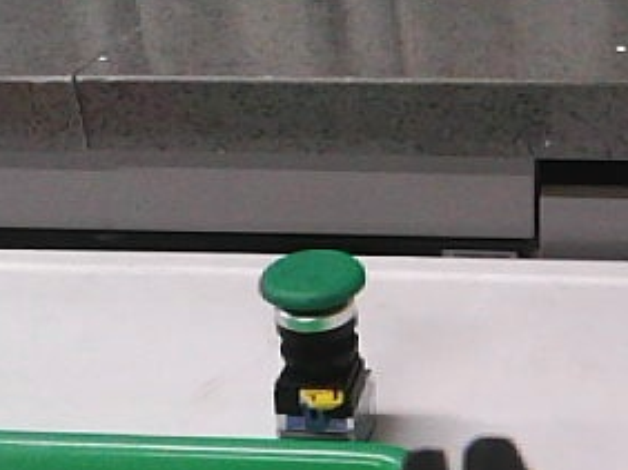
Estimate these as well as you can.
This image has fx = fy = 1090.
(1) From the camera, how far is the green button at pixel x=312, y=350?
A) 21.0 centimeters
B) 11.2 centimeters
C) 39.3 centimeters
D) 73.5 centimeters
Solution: C)
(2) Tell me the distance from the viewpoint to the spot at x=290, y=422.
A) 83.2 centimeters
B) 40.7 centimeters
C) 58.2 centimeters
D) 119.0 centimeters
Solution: B)
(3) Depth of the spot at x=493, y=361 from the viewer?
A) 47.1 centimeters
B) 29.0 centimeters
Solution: A)
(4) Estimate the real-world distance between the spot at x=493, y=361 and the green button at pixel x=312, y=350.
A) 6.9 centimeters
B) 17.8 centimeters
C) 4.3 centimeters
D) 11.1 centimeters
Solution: D)
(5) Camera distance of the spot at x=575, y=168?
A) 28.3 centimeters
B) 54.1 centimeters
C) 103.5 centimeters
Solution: B)
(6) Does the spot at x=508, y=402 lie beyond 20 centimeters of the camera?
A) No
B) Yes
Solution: B)
